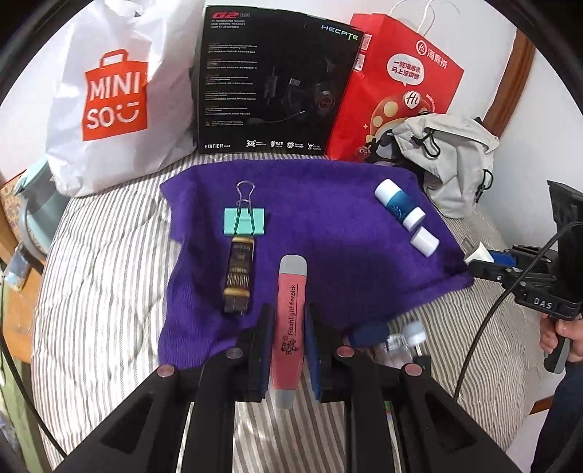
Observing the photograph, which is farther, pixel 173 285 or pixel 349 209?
pixel 349 209

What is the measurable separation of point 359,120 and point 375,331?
303 millimetres

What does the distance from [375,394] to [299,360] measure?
0.183 feet

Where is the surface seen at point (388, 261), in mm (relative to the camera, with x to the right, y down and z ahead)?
(119, 10, 248)

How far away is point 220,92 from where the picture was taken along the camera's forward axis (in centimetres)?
23.2

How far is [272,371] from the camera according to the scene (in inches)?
4.06

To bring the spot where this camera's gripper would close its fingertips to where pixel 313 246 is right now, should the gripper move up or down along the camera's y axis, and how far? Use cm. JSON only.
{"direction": "up", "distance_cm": 4.1}

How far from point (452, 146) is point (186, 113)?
1.331ft

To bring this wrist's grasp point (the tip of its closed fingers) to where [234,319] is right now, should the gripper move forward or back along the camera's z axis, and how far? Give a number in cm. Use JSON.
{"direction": "forward", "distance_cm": 4.5}

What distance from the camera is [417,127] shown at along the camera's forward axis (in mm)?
261

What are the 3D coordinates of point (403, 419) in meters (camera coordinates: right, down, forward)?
(0.038, 0.055, 0.051)

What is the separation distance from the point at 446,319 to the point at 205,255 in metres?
0.283

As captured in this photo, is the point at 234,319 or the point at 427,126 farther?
the point at 427,126

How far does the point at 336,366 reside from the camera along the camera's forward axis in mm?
74

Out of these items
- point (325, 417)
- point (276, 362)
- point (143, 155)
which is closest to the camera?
point (276, 362)

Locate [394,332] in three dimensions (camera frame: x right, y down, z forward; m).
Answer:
(0.109, 0.082, 0.201)

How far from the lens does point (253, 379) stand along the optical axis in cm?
6.9

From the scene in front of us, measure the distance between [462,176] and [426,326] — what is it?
258 mm

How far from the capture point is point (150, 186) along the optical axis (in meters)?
0.257

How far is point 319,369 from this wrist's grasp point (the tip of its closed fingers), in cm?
5.8

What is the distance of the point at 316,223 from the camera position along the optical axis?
0.258 m

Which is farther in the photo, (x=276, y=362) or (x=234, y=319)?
(x=234, y=319)

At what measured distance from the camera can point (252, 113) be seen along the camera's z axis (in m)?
0.272

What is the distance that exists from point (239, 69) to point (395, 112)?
0.801 feet

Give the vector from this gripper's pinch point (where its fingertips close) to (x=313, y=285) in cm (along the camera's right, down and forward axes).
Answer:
(2.5, -0.3, 8.2)

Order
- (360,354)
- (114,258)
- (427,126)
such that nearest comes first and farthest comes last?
(360,354)
(114,258)
(427,126)

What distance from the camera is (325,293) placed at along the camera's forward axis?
0.687ft
